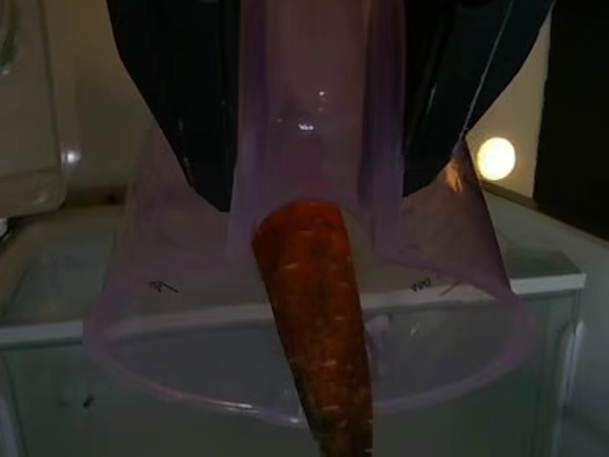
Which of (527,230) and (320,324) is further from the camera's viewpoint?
(527,230)

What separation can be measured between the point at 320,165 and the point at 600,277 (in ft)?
1.52

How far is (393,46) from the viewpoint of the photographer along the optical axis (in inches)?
3.52

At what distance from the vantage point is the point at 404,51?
3.48 inches

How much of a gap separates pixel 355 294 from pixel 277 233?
0.66 inches

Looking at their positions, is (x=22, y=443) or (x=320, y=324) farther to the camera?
(x=22, y=443)

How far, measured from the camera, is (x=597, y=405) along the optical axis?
0.51m

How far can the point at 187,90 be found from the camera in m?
0.08

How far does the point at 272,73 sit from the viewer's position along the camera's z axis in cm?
9.3

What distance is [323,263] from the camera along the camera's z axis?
0.10 metres

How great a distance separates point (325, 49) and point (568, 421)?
0.53 metres

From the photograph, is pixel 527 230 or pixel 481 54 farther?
pixel 527 230

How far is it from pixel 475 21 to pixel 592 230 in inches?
20.58

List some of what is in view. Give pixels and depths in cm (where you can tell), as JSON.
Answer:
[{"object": "clear pink cup", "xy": [181, 249]}, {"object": "carrot", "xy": [320, 345], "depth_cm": 10.0}]

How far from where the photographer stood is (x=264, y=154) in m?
0.10

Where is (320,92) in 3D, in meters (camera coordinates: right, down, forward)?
(0.002, -0.020, 0.095)

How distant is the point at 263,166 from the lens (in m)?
0.10

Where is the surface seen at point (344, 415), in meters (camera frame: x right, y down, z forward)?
(0.006, 0.031, 0.103)
